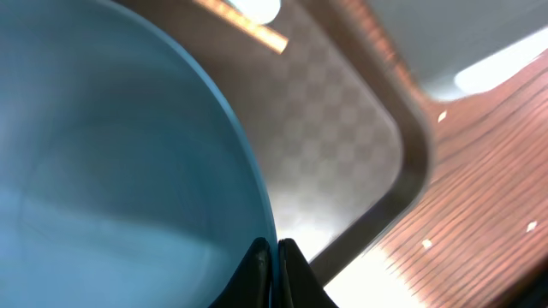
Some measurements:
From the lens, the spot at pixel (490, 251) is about 20.2 centimeters away.
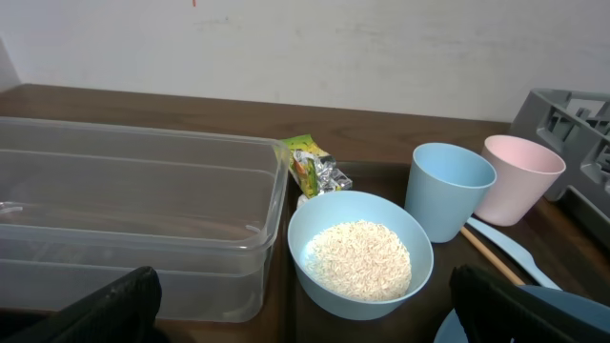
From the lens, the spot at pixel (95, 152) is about 29.4 centimeters away.
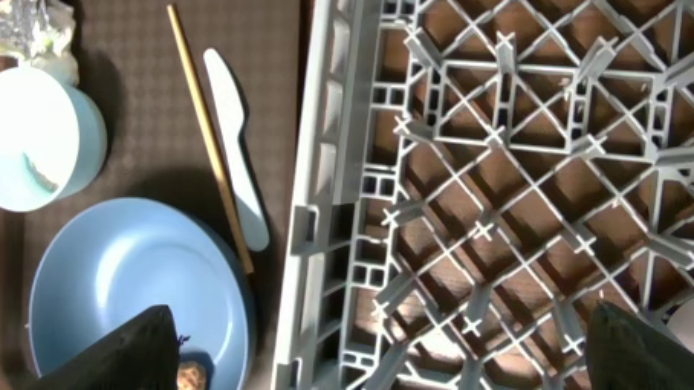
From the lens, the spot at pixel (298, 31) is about 39.8 centimeters away.
